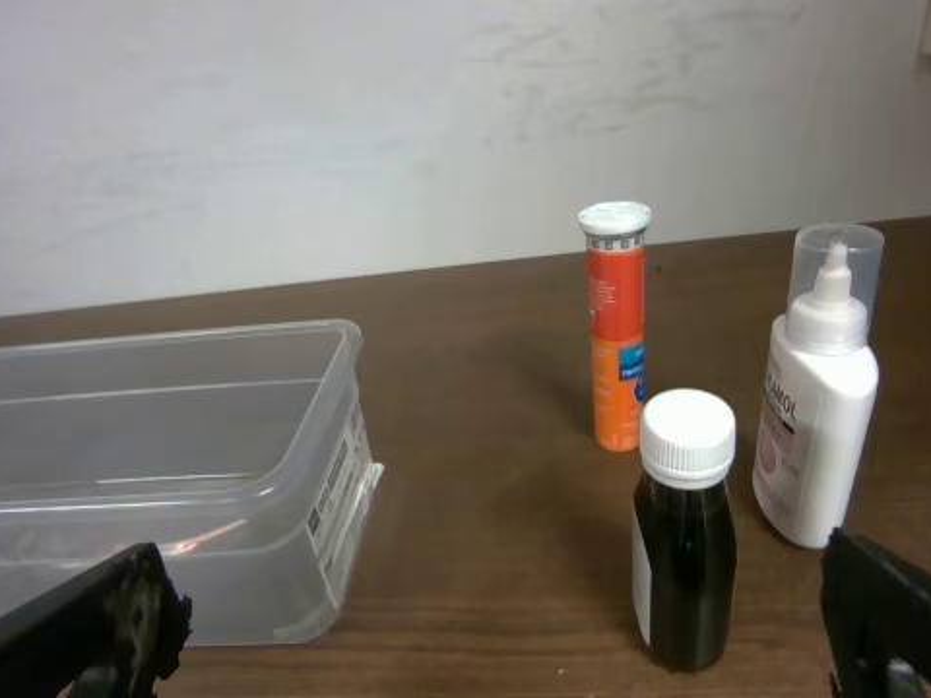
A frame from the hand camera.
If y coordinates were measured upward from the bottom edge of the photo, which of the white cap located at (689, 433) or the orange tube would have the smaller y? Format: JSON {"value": "the white cap"}
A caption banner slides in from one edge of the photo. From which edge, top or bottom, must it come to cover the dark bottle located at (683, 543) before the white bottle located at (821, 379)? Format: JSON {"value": "bottom"}
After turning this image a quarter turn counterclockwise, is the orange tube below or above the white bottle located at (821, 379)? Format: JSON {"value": "below"}
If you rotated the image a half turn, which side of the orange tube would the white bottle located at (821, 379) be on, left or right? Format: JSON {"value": "left"}
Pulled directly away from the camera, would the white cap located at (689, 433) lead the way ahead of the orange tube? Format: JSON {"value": "no"}
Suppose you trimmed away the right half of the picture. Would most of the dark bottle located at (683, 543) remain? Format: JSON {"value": "no"}
